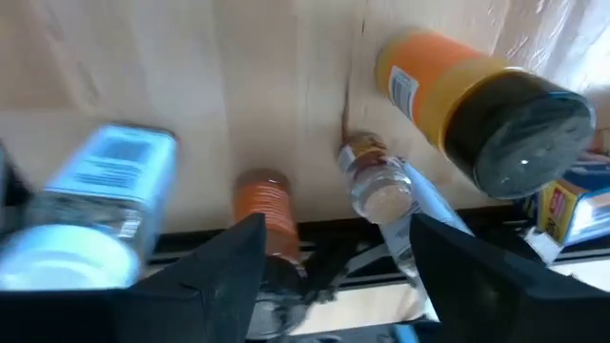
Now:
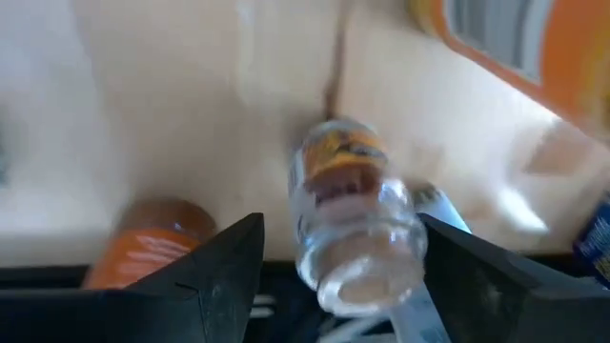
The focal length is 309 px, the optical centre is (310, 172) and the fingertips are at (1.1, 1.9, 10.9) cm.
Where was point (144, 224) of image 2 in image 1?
[253, 181]
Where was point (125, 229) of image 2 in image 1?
[243, 186]
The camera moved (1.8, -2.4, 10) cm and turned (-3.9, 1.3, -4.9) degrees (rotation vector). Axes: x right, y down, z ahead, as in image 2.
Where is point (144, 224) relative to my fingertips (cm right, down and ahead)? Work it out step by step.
Match in image 1: (253, 181)
Lens distortion: small
Without the rotation = (253, 181) rotated by (3.9, -1.3, 4.9) degrees = (246, 155)
Disparity in x = 246 - 144 = 102 px
Pixels from centre = 246 - 310 = -64 px
Depth = (focal length * move right - pixels from centre * move ahead) / disparity = (309 * 1.8 - (-64) * 10) / 102 = (556.2 - (-640)) / 102 = 1196.2 / 102 = 11.7 cm
Right of the camera = (x - centre x) * depth / focal length = (144 - 310) * 11.7 / 309 = -6.3 cm
Down from the camera = (y - centre y) * depth / focal length = (224 - 172) * 11.7 / 309 = 2.0 cm
From the fingertips = (right, down, depth) - fingertips = (-6.3, 2.0, 11.7) - (1.1, 1.9, 10.9) = (-7.4, 0.1, 0.8) cm
Between the fingers? no
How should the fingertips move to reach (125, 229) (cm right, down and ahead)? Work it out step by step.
Match in image 1: (243, 186)
Lens distortion: small
Without the rotation = (243, 186) rotated by (3.9, -1.3, 4.9) degrees = (236, 159)
Disparity in x = 236 - 125 = 111 px
Pixels from centre = 236 - 310 = -74 px
Depth = (focal length * move right - pixels from centre * move ahead) / disparity = (309 * 1.8 - (-74) * 10) / 111 = (556.2 - (-740)) / 111 = 1296.2 / 111 = 11.7 cm
Right of the camera = (x - centre x) * depth / focal length = (125 - 310) * 11.7 / 309 = -7.0 cm
Down from the camera = (y - centre y) * depth / focal length = (229 - 172) * 11.7 / 309 = 2.2 cm
From the fingertips = (right, down, depth) - fingertips = (-7.0, 2.2, 11.7) - (1.1, 1.9, 10.9) = (-8.1, 0.3, 0.8) cm
Between the fingers? no
